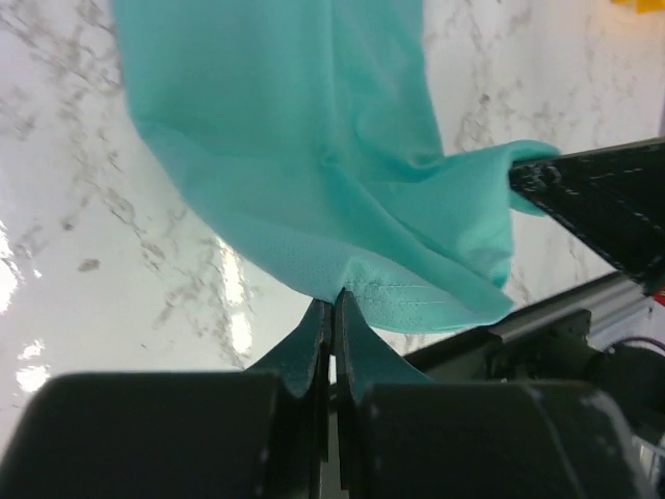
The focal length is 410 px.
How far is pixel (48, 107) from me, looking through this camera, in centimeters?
around 20.7 centimeters

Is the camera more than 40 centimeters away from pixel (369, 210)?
no

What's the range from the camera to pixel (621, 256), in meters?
around 0.189 meters

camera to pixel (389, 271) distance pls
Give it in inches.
around 6.1 inches

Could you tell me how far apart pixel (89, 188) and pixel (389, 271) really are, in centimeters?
around 17.8 centimeters

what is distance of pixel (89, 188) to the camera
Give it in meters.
around 0.225 meters

